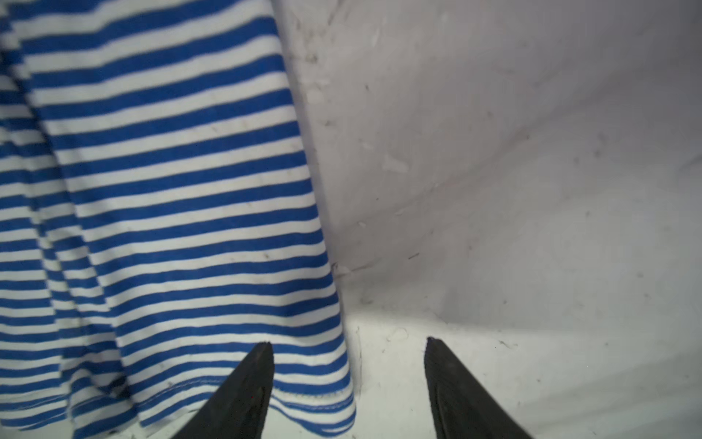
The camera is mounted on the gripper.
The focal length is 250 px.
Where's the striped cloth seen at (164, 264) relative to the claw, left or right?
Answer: left
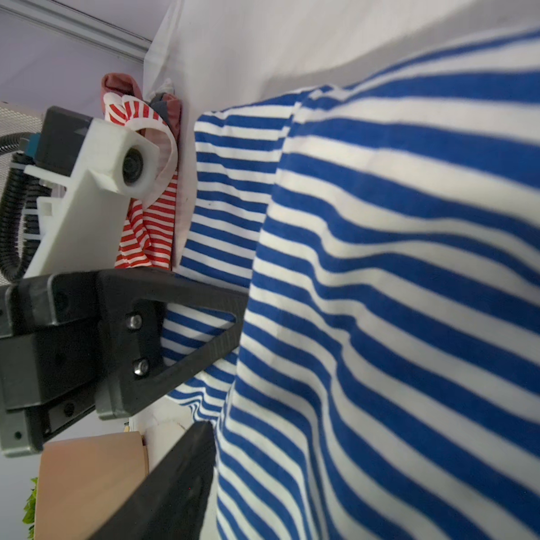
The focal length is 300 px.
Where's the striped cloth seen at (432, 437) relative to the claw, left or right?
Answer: right
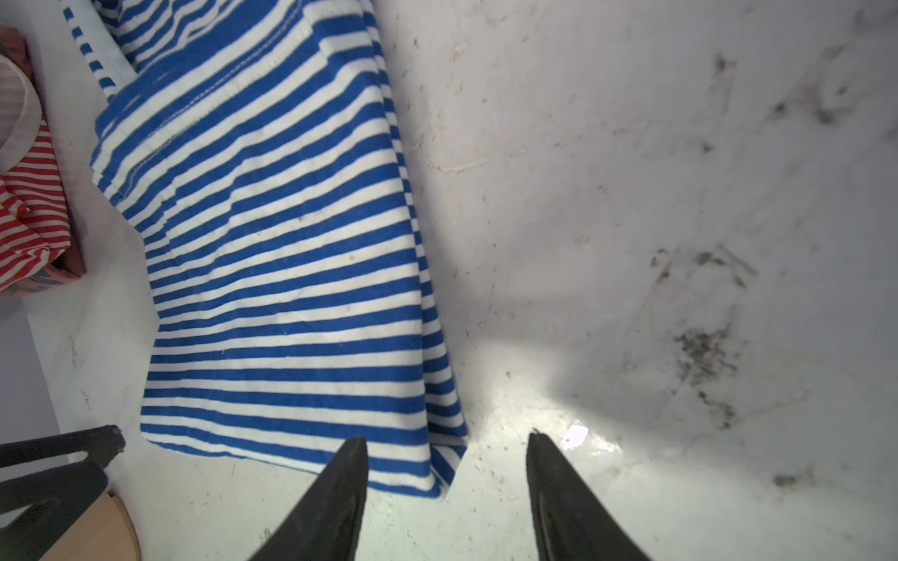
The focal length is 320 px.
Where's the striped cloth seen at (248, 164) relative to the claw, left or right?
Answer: left
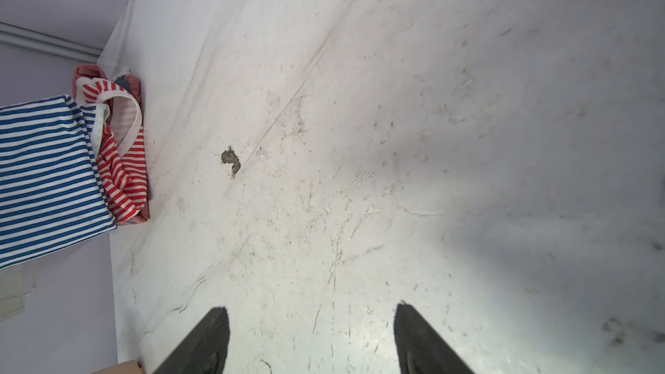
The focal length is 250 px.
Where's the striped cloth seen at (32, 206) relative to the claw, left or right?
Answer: left
